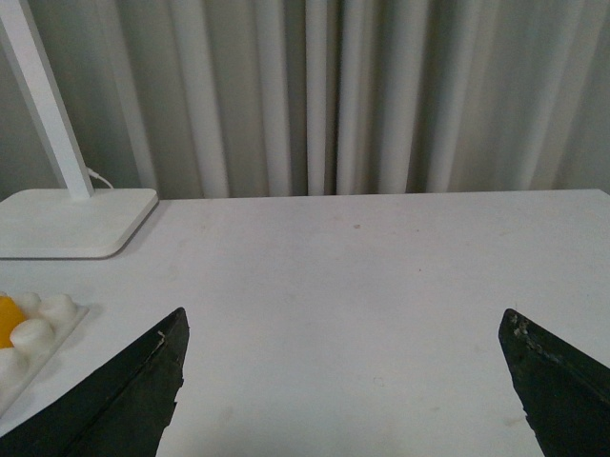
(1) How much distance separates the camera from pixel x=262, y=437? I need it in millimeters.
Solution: About 249 mm.
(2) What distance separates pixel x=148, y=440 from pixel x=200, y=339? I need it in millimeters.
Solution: The distance is about 256 mm.
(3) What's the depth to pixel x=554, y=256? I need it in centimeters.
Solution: It's 42.5 cm away.
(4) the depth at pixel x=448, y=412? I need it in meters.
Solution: The camera is 0.263 m from pixel x=448, y=412.
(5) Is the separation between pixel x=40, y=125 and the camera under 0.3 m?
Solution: No.
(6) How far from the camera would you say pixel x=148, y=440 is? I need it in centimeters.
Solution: I'd say 8.0 cm.
